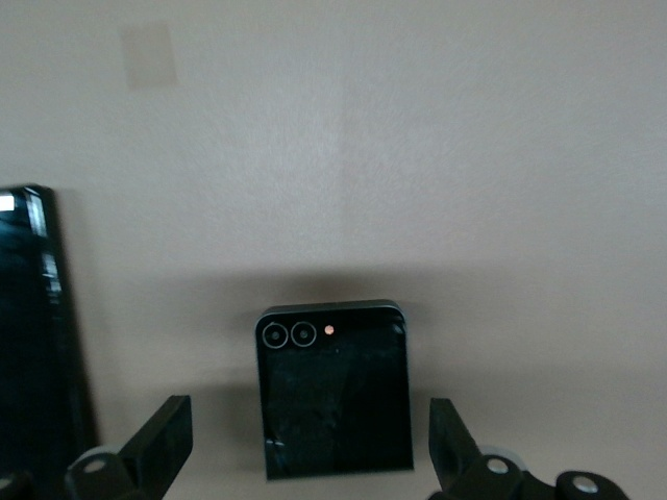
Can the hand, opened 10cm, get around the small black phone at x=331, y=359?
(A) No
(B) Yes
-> (B) Yes
